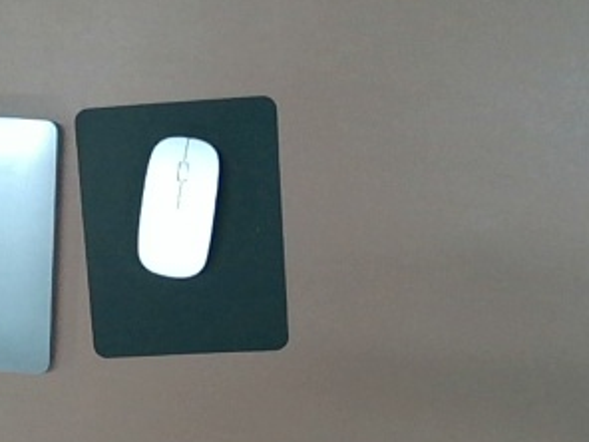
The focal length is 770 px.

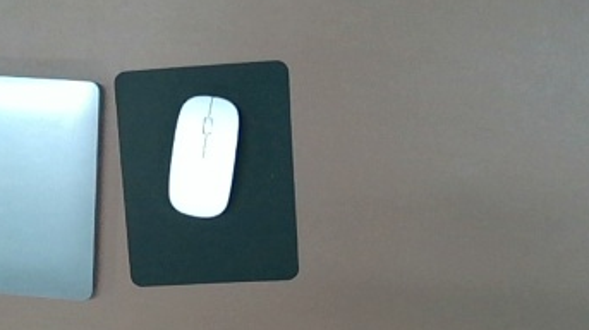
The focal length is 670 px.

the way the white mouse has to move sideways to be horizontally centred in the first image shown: right.
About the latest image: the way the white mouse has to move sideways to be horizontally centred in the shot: right.
